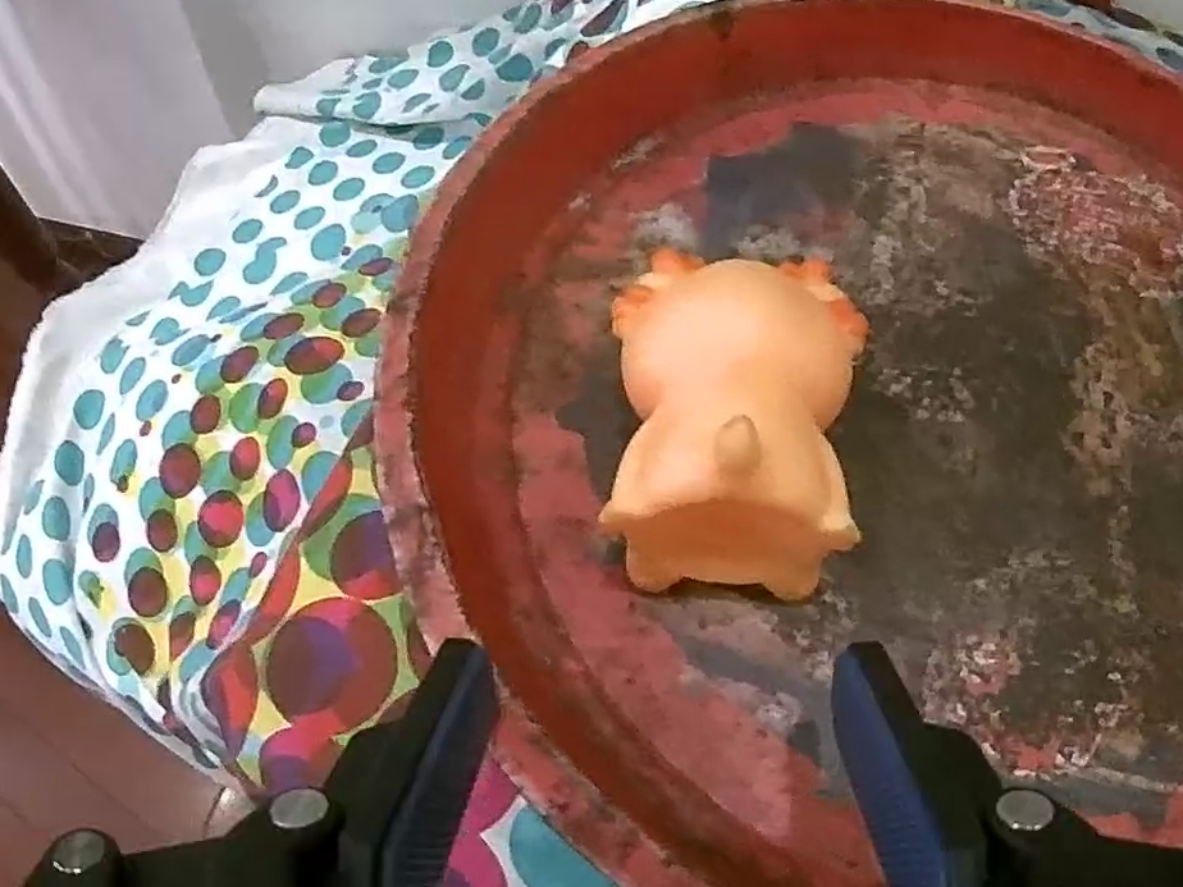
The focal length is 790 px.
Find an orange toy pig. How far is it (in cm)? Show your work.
Position in the image: (740, 355)
Opposite edges: (726, 583), (745, 260)
Span in the image = √((745 − 726)² + (583 − 260)²) = 324 px
Physical span ≈ 7.1 cm
Distance from the camera = focal length × physical span / span in the image = 790 × 7.1 / 324 = 17.3 cm
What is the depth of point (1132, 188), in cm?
25.1
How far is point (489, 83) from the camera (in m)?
0.45
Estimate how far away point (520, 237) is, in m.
0.23
